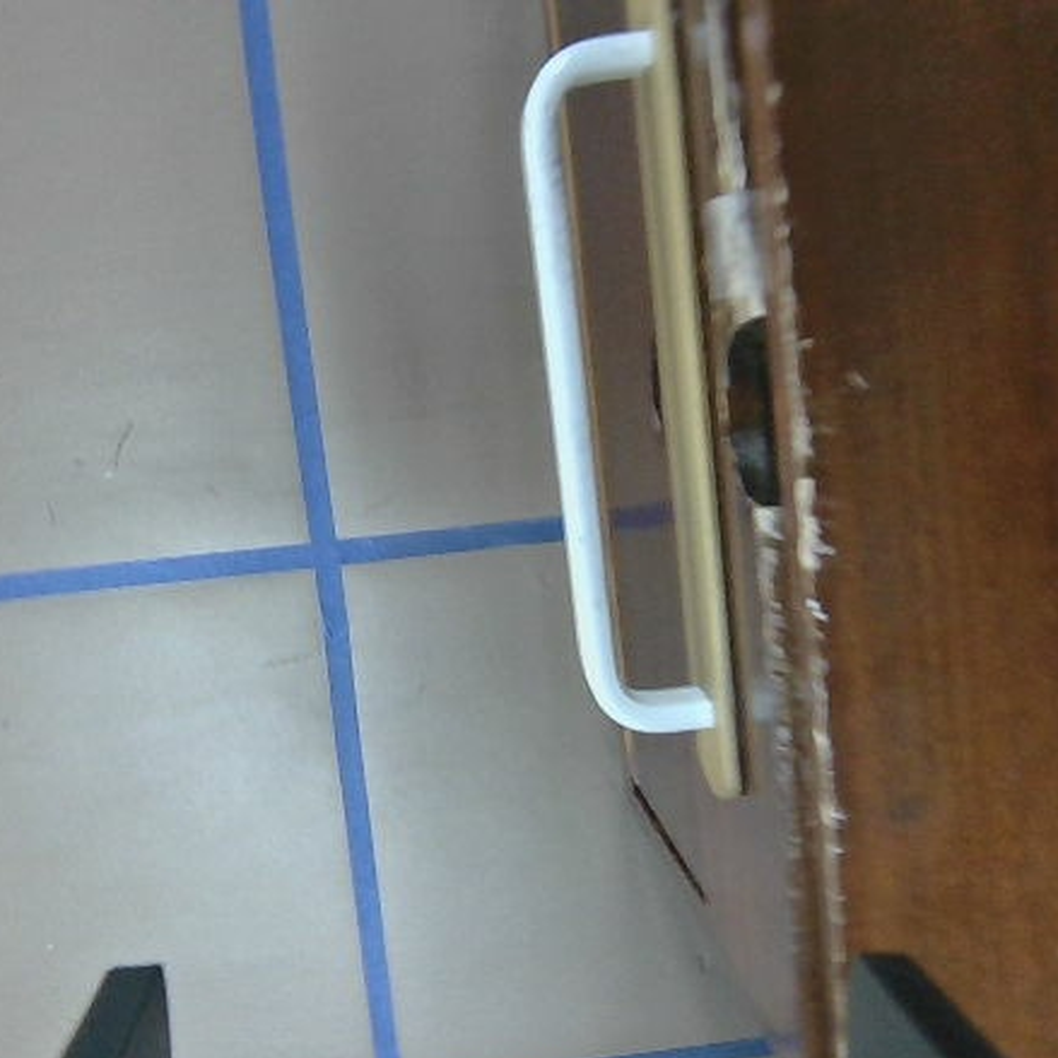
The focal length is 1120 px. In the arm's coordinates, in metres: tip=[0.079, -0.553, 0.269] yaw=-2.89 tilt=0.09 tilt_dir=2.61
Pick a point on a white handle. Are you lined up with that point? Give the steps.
White handle: pixel (625, 54)
Going straight down, the gripper lands at: (402, 601)
Offset right in the picture ≈ 0.046 m
Offset up in the picture ≈ 0.155 m
Picture right, in the arm's axes = (cos(yaw), sin(yaw)) = (cos(-2.89), sin(-2.89)) = (-0.969, -0.249)
Picture up, in the arm's axes = (-sin(yaw), cos(yaw)) = (0.249, -0.969)
Move = offset right × picture right + offset up × picture up = 0.046 × (-0.969, -0.249) + 0.155 × (0.249, -0.969) = (-0.006, -0.162) m
New position = tip + move = (0.079, -0.553) + (-0.006, -0.162) = (0.073, -0.715) m
Length of the move = √((-0.006)² + (-0.162)²) = 0.162 m
Lined up (within 0.02 m)? 0.162 ≥ 0.02, so no
